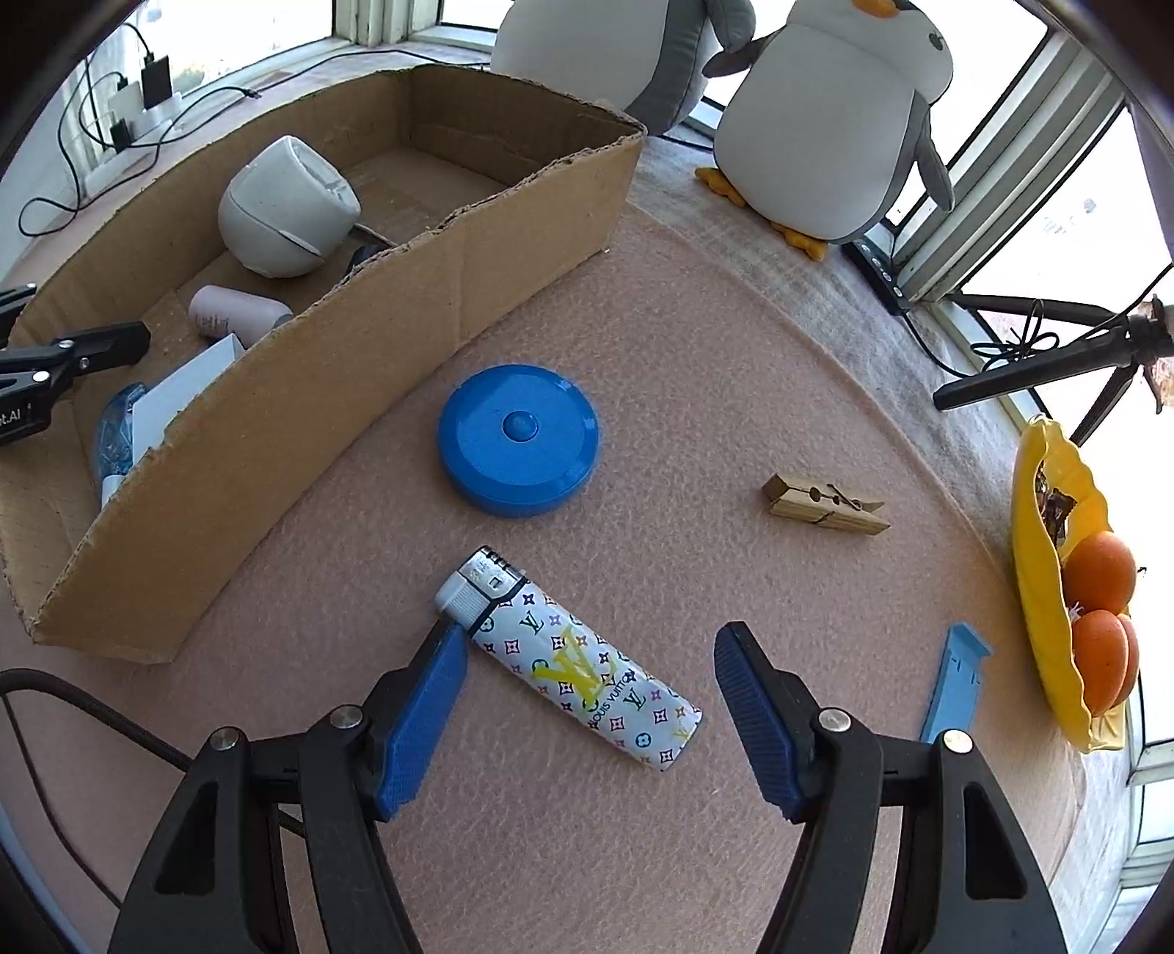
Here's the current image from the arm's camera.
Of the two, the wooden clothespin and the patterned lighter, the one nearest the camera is the patterned lighter.
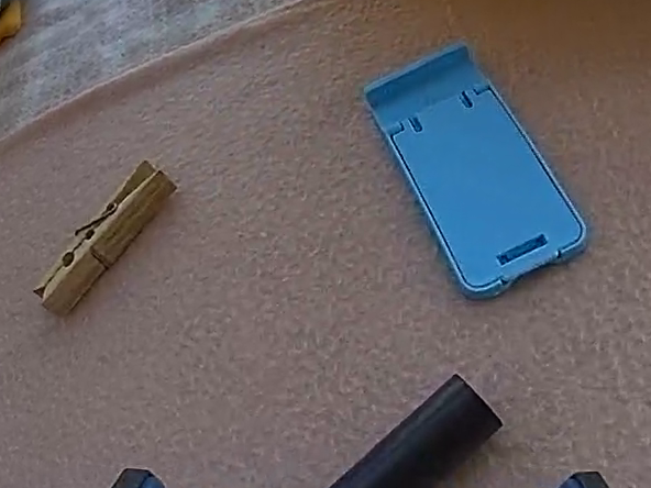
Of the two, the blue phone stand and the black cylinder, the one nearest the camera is the black cylinder.
